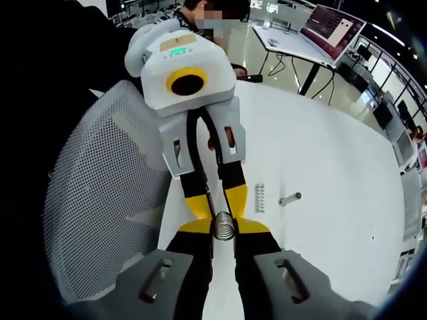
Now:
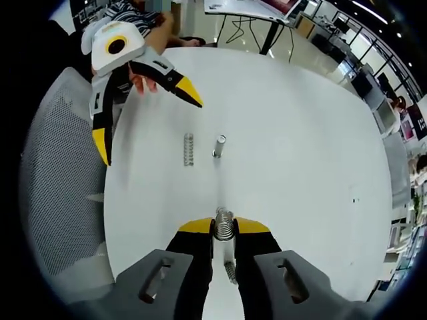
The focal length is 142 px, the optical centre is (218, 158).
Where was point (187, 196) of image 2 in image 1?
hidden
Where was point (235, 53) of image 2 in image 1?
[287, 96]
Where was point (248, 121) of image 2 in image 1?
[305, 171]
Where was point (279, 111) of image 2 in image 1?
[326, 162]
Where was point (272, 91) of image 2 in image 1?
[321, 140]
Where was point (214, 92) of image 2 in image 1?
[277, 140]
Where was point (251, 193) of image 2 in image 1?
[304, 235]
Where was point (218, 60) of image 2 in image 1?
[274, 102]
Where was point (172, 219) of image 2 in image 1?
hidden
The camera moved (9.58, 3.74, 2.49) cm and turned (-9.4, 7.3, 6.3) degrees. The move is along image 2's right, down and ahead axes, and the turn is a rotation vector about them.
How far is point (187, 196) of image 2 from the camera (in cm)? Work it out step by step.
Same point in image 1: hidden, so can't triangulate
Depth by eye ≈ 20.6 cm
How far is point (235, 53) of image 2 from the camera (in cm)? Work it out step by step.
Same point in image 1: (287, 96)
Lens distortion: too large to triangulate
Depth by eye ≈ 34.5 cm
